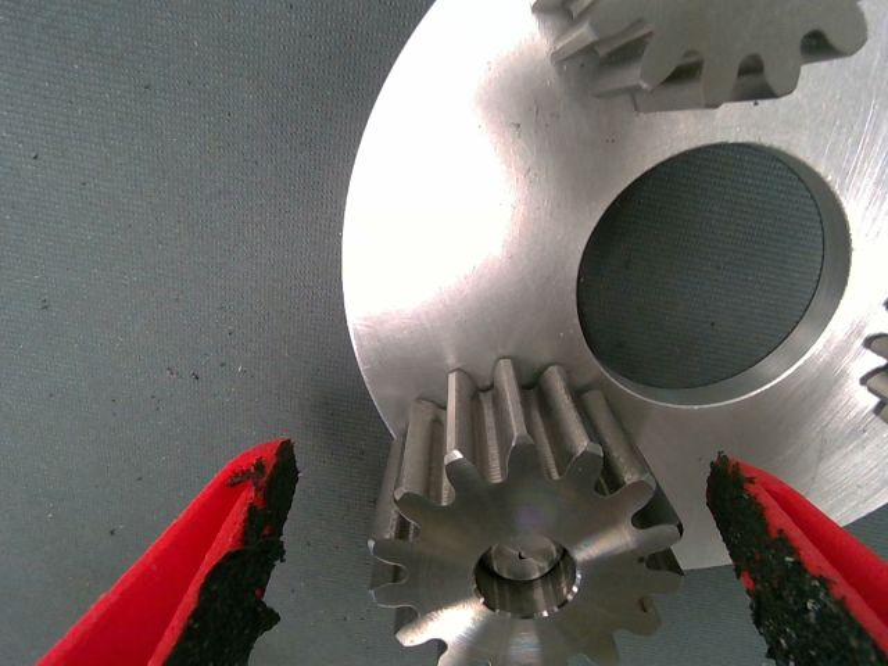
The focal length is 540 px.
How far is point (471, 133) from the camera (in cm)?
8.8
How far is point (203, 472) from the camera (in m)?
0.13
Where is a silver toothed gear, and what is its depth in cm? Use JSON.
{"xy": [525, 534], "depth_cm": 8.2}
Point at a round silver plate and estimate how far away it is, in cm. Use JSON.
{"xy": [491, 165], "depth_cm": 9.0}
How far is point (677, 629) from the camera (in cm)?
14.6
